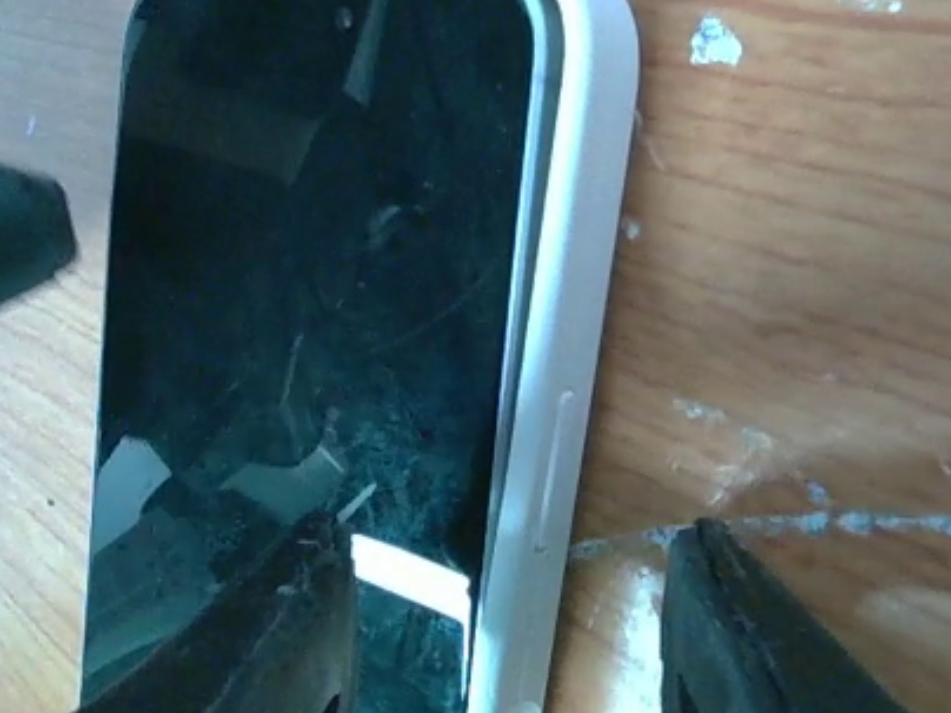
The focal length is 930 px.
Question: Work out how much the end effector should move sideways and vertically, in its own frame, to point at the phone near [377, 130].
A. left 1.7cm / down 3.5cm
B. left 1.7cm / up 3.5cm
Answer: B.

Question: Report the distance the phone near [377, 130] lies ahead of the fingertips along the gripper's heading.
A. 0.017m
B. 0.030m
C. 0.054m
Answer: B.

